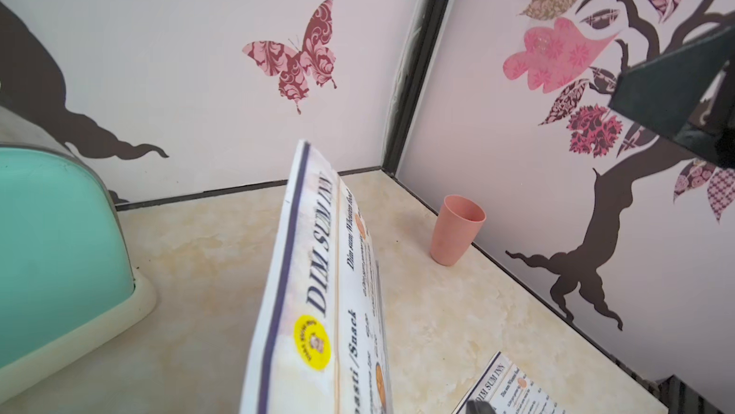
Prompt: To crop the mint toaster out of this picture while leaving the pink cup in, which edge, right or left, should the crop come from?
Response: Left

Prompt: After mirroring the image left-to-right, would the pink cup sit to the left or right of the mint toaster?
Response: Left

Prompt: If the image is revealed gradually from the bottom up, which of the pink cup or the mint toaster appears first?
Response: The mint toaster

Prompt: To focus on the mint toaster instead of the pink cup, should a photographer set the lens nearer or farther?
Response: Nearer

